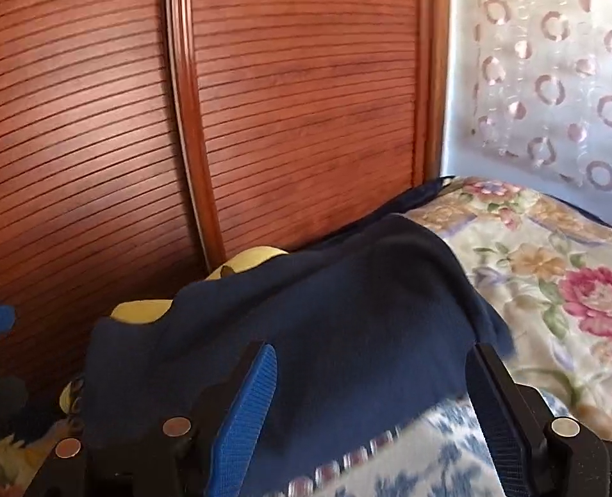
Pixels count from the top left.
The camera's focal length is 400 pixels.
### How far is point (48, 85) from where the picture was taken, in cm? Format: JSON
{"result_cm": 50.6}

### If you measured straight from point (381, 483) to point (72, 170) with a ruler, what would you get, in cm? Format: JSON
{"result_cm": 63.0}

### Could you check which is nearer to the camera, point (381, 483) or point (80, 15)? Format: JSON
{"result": "point (381, 483)"}

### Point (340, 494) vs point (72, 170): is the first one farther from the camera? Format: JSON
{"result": false}

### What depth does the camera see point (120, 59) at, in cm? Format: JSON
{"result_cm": 56.5}

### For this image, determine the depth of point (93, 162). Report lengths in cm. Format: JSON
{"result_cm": 59.8}

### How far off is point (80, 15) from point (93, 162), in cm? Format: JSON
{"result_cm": 25.4}

